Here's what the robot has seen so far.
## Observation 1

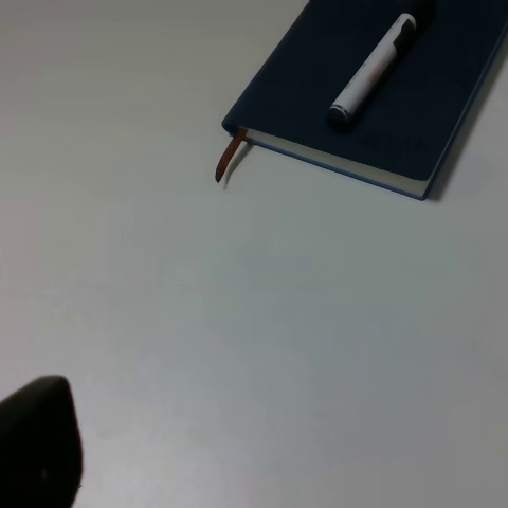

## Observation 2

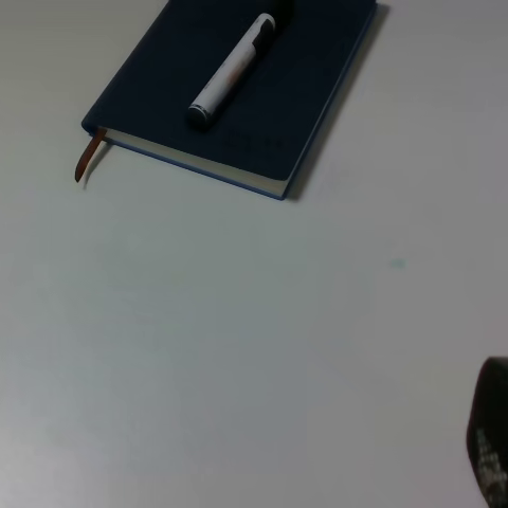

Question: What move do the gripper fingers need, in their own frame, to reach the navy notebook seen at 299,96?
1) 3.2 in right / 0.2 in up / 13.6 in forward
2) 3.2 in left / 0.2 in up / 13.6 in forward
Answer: 1

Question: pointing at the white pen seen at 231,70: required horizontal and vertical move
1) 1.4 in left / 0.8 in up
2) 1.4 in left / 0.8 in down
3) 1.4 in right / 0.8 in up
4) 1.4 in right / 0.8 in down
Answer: 3

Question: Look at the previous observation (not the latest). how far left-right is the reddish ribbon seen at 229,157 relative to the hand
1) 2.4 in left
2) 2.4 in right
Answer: 1

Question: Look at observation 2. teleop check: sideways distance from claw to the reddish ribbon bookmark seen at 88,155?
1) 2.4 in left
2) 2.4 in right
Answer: 1

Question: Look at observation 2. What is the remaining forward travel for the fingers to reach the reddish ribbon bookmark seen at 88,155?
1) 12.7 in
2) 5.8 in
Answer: 1

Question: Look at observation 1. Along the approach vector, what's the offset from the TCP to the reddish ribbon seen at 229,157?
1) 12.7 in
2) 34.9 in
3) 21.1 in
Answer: 1

